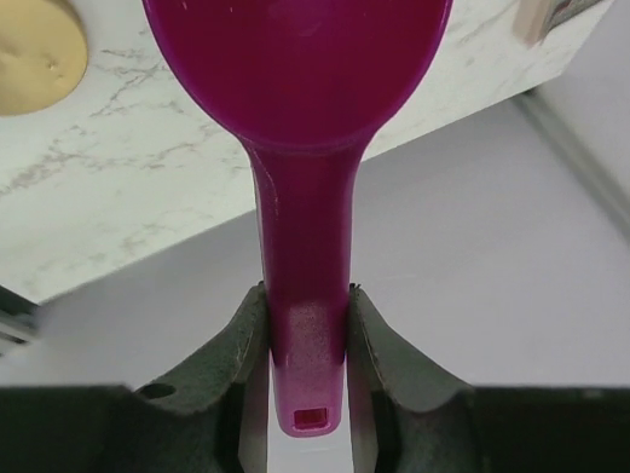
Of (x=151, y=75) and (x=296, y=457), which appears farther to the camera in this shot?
(x=296, y=457)

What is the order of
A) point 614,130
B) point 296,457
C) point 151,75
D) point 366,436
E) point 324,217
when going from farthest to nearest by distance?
point 614,130
point 296,457
point 151,75
point 324,217
point 366,436

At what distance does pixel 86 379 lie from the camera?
0.540m

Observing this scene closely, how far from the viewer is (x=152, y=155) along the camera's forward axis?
37.7 centimetres

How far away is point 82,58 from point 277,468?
42.8 cm

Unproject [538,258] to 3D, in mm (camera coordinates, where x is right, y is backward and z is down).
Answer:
(285, -598, 28)

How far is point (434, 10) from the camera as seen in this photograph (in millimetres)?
87

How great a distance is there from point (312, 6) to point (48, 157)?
0.996 feet

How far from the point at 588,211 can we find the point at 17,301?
0.696m

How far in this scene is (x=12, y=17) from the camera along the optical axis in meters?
0.224

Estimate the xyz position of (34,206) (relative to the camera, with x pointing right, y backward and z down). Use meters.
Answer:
(-0.215, -0.360, -0.023)

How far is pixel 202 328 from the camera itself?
1.817 ft

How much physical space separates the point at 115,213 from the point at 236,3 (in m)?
0.373

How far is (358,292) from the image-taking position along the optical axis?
0.137 metres

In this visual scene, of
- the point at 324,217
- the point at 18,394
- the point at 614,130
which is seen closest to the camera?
the point at 18,394

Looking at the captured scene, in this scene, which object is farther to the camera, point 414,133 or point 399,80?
point 414,133

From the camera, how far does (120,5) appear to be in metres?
0.256

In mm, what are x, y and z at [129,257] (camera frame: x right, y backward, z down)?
(-195, -497, 22)

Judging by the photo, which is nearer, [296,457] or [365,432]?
[365,432]

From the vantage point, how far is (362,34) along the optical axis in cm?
8.7

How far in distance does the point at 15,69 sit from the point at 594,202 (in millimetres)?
660

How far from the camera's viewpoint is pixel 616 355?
0.552m

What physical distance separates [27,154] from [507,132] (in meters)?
0.596
